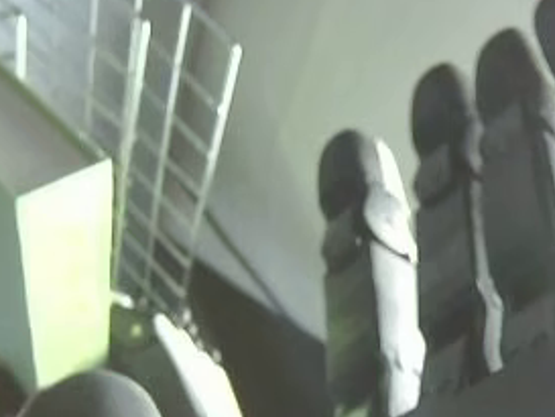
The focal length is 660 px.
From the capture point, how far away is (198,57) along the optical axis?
494 mm

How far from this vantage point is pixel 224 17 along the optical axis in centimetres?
48.2

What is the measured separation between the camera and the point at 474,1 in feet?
1.257

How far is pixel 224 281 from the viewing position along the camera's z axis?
0.598 m

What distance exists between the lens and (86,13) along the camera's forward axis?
1.359 ft

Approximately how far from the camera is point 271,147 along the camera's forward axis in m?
0.511

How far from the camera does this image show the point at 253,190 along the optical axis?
1.772ft
